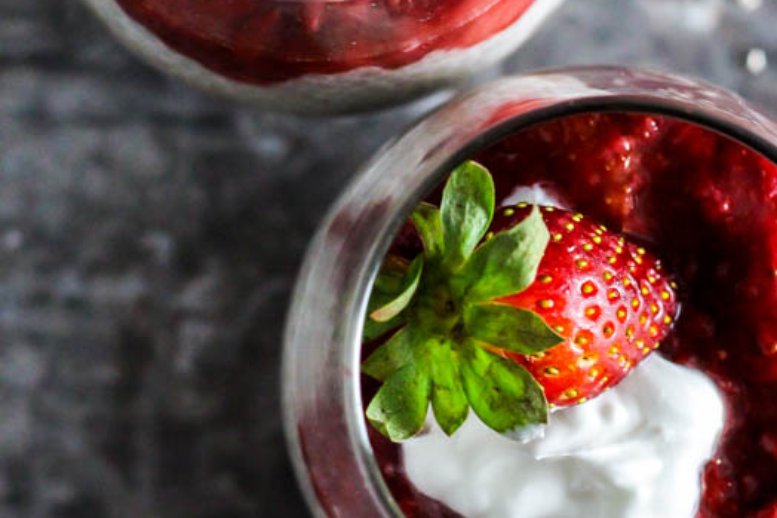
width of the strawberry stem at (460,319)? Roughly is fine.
1 inch.
